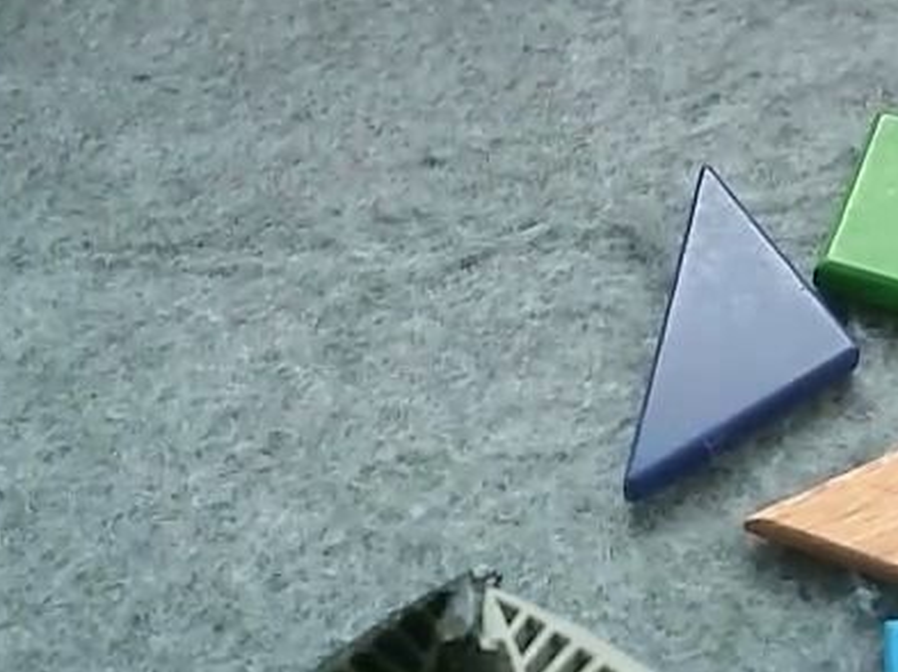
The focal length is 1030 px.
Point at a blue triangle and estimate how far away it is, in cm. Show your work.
Location: (752, 341)
Edge pixels: (660, 331), (842, 377)
Size in the image = √((842 - 660)² + (377 - 331)²) = 188 px
Actual size ≈ 3.1 cm
Distance from the camera = focal length × actual size / size in the image = 1030 × 3.1 / 188 = 17.0 cm
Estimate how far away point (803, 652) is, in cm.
16.4
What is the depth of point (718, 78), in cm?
20.7
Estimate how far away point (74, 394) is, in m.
0.211
